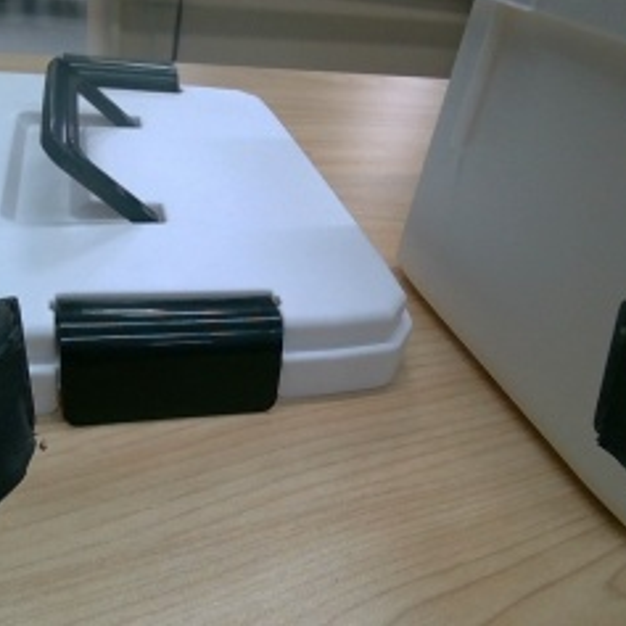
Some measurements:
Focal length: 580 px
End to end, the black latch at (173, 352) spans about 6.4 cm.
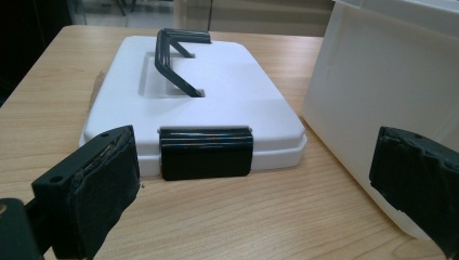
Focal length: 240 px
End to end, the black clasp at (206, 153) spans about 6.5 cm.
